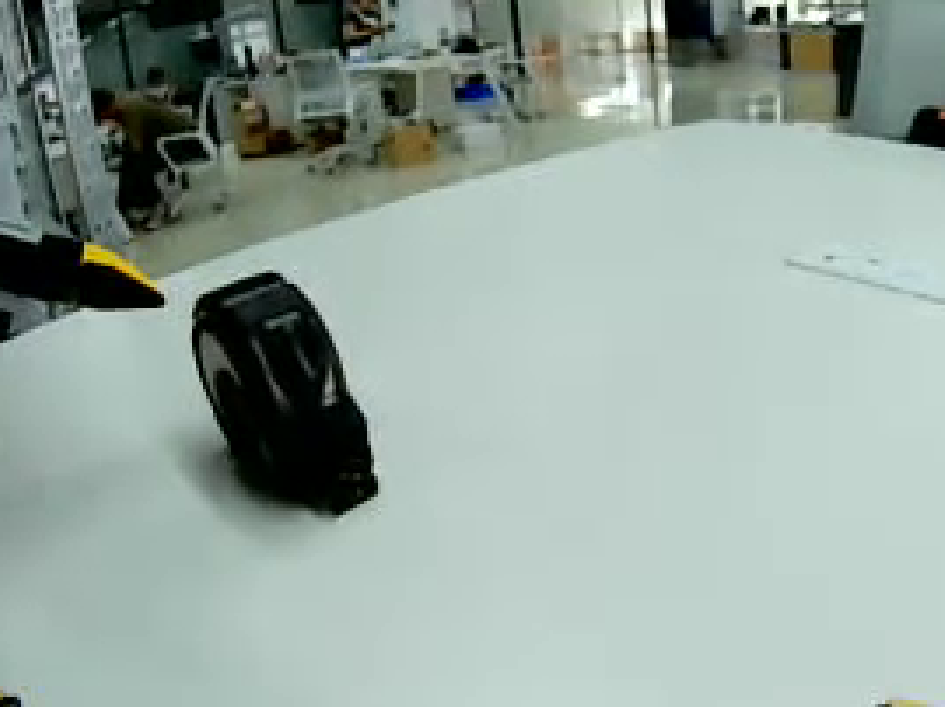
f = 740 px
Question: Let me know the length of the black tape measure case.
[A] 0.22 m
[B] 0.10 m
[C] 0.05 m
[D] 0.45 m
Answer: B

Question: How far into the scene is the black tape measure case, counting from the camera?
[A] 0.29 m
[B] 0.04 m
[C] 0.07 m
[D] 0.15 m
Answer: A

